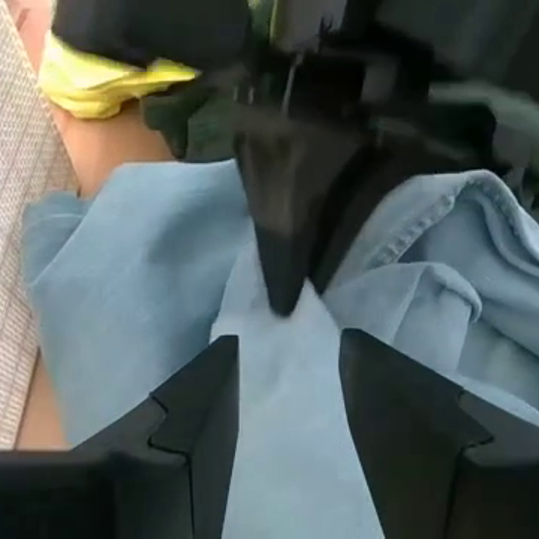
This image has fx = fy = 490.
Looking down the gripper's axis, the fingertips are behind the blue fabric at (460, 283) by 13 cm.
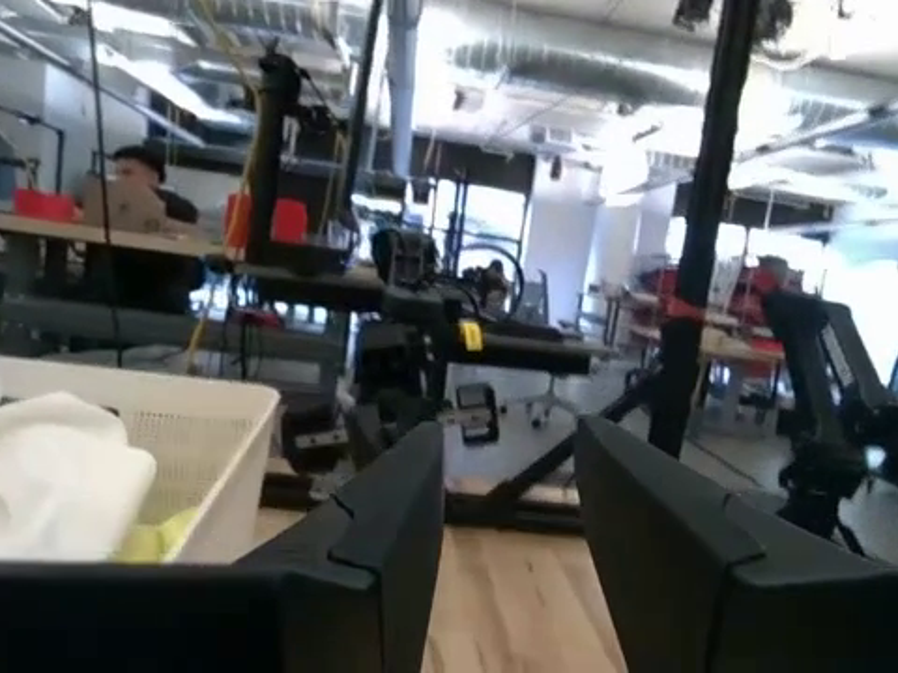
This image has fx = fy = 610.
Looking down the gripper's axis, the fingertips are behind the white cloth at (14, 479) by 13 cm.
